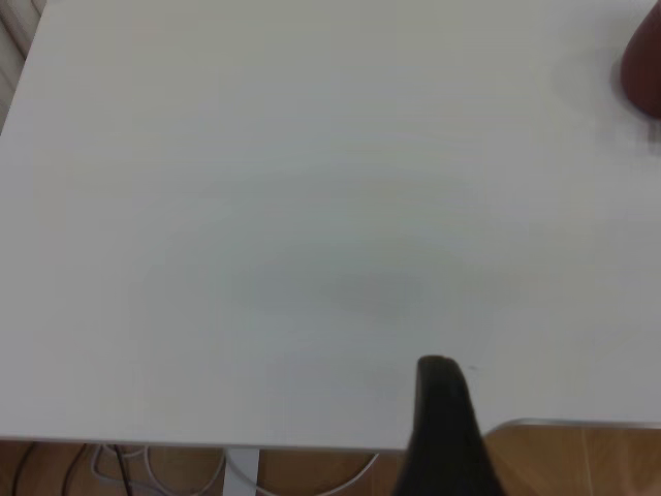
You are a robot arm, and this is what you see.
Query: how far away is the point at (489,378) from the camera in this shot
Result: 18.0 in
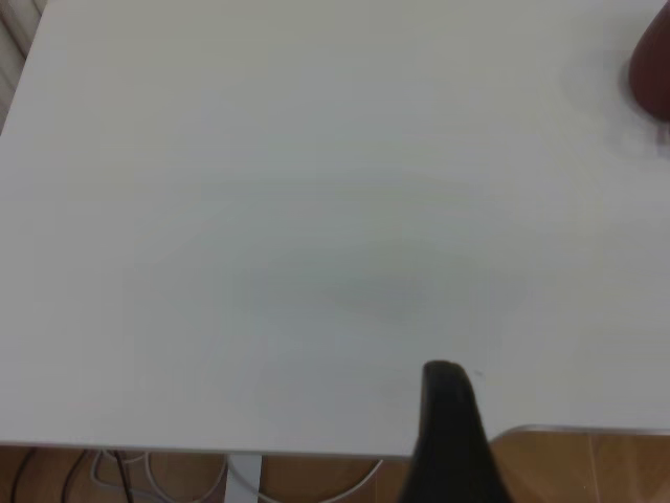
Query: how far away is the point at (417,41) from the camera in this shot
Result: 23.7 in
